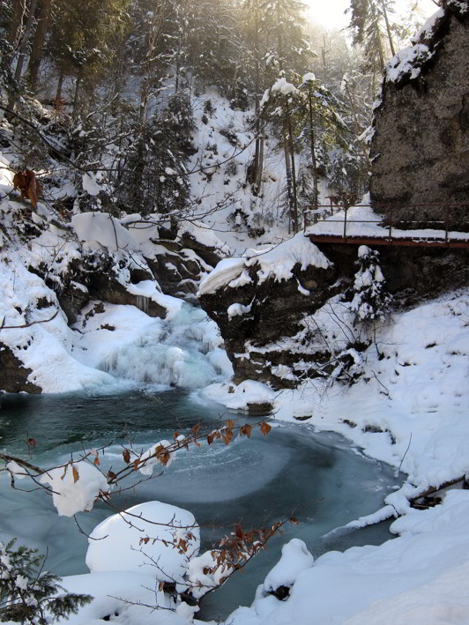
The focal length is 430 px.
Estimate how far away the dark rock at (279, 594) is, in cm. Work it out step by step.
Edge pixels: (269, 593), (290, 593)
True size: about 24.4 cm
Apparent size = 290 - 269 = 21 px
Depth = focal length * true size / apparent size = 430 * 24.4 / 21 = 499.6 cm
